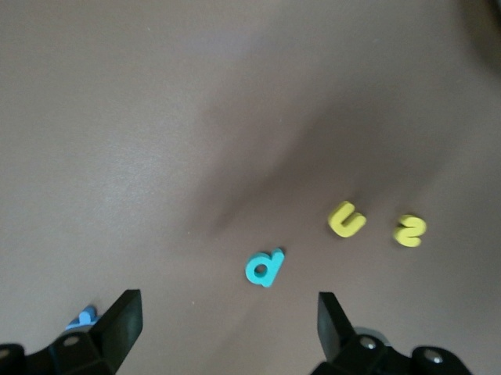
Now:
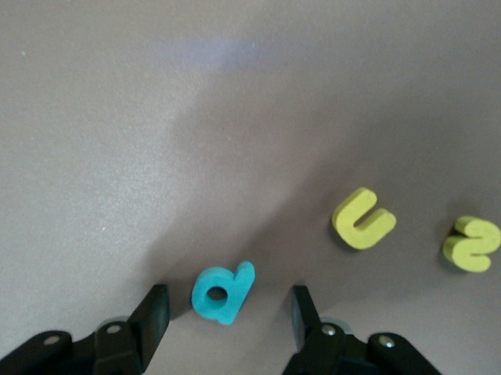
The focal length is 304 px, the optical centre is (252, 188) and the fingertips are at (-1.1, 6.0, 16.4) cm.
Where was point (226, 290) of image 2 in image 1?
[267, 266]
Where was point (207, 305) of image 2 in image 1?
[255, 275]
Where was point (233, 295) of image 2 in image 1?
[271, 269]
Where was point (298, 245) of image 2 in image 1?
[308, 236]
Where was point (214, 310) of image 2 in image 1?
[259, 278]
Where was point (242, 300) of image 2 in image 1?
[276, 271]
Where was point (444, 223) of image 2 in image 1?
[393, 219]
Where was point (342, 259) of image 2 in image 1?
[335, 243]
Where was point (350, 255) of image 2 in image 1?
[339, 241]
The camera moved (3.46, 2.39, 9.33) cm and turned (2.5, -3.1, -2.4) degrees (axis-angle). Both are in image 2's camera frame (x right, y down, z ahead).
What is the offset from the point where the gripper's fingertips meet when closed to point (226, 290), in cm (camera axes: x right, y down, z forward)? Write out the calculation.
In image 1: (267, 266)
Lens distortion: small
Corrected for the turn = (267, 266) rotated by (-2.5, 3.1, 2.4) degrees = (280, 282)
Disparity in x = 280 - 226 = 54 px
Pixels from centre = 280 - 252 = 28 px
Depth = (focal length * move right - pixels from centre * move ahead) / disparity = (304 * 3.46 - 28 * 9.33) / 54 = (1051.84 - 261.24) / 54 = 790.6 / 54 = 14.6 cm
Right of the camera = (x - centre x) * depth / focal length = (226 - 252) * 14.6 / 304 = -1.2 cm
Down from the camera = (y - centre y) * depth / focal length = (290 - 188) * 14.6 / 304 = 4.9 cm
From the fingertips = (right, down, depth) - fingertips = (-1.2, 4.9, 14.6) - (-1.1, 6.0, 16.4) = (-0.1, -1.1, -1.8) cm
Between the fingers? maybe
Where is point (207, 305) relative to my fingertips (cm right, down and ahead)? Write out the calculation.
In image 1: (255, 275)
Lens distortion: small
Corrected for the turn = (255, 275) rotated by (-2.5, 3.1, 2.4) degrees = (268, 290)
Disparity in x = 268 - 207 = 61 px
Pixels from centre = 268 - 252 = 16 px
Depth = (focal length * move right - pixels from centre * move ahead) / disparity = (304 * 3.46 - 16 * 9.33) / 61 = (1051.84 - 149.28) / 61 = 902.56 / 61 = 14.8 cm
Right of the camera = (x - centre x) * depth / focal length = (207 - 252) * 14.8 / 304 = -2.2 cm
Down from the camera = (y - centre y) * depth / focal length = (305 - 188) * 14.8 / 304 = 5.7 cm
From the fingertips = (right, down, depth) - fingertips = (-2.2, 5.7, 14.8) - (-1.1, 6.0, 16.4) = (-1.1, -0.3, -1.6) cm
Between the fingers? yes
